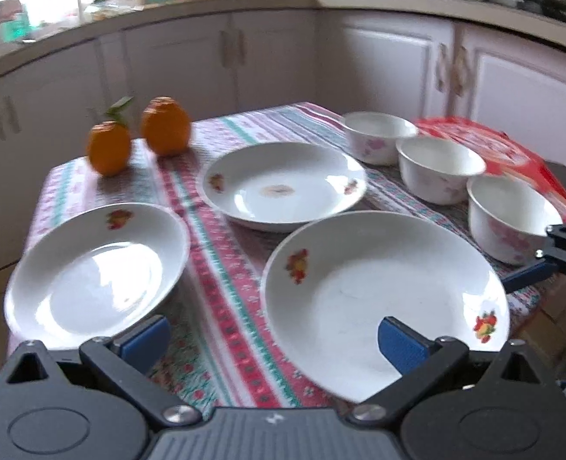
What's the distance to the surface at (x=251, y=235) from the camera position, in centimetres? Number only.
31.2

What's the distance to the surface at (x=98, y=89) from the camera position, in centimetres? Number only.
85.5

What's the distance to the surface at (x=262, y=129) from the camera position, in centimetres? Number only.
55.2

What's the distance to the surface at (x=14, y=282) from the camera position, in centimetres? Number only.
21.1

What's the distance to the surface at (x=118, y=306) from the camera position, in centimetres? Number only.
23.3

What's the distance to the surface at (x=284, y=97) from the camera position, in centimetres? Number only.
123.4

